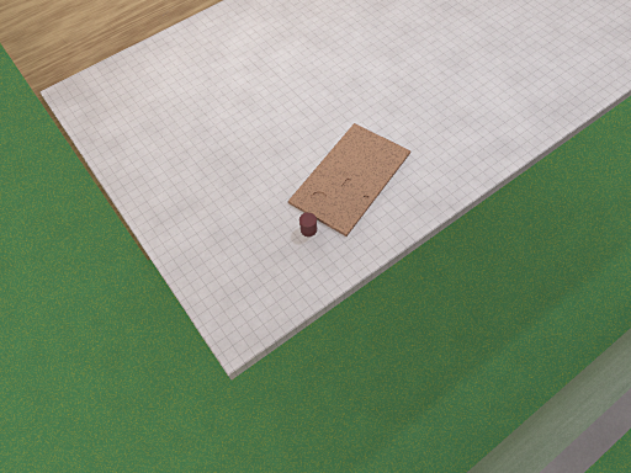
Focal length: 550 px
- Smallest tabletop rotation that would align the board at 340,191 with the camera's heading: 40°
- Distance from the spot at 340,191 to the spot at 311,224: 101 mm
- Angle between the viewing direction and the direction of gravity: 30°
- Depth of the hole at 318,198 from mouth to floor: 3 mm
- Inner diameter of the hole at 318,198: 29 mm
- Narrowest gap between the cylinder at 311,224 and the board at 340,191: 9 mm
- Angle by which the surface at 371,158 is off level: 0°
